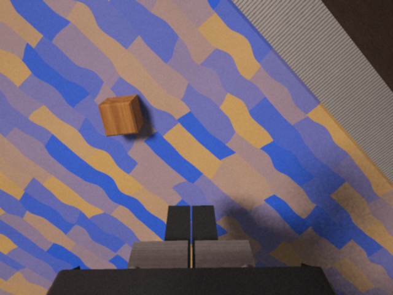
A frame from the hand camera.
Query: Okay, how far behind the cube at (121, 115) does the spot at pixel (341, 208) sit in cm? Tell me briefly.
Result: Around 4.4 centimeters deeper.
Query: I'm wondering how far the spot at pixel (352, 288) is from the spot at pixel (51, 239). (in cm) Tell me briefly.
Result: I get 25.0 centimeters.
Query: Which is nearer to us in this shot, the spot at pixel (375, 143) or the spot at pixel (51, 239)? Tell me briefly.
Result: The spot at pixel (51, 239) is closest.
